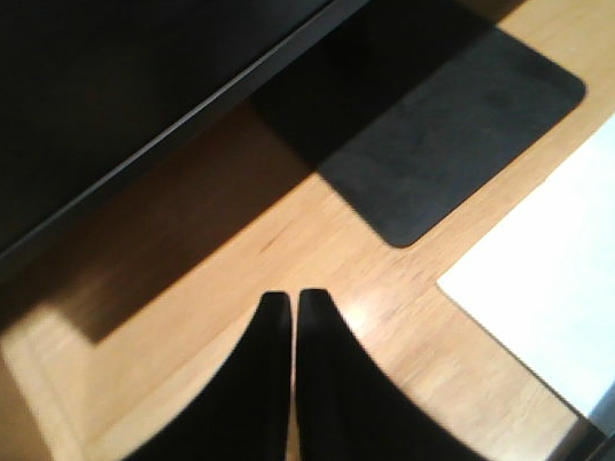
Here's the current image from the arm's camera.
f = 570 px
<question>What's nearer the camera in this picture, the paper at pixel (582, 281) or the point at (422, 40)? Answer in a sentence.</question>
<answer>Of the paper at pixel (582, 281) and the point at (422, 40), the lower depth value goes to the paper at pixel (582, 281).</answer>
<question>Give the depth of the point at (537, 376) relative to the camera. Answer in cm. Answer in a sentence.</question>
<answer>The camera sees the point at (537, 376) at a depth of 31.6 centimetres.</answer>
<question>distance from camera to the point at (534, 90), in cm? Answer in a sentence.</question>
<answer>Looking through the camera, the point at (534, 90) is about 38.9 centimetres away.</answer>
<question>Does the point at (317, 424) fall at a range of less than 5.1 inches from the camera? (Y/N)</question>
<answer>Y.</answer>
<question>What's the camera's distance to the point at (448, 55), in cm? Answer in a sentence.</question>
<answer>The point at (448, 55) lies at roughly 41.5 centimetres from the camera.</answer>
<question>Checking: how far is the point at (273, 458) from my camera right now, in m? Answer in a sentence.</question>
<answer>The camera is separated from the point at (273, 458) by 0.066 metres.</answer>
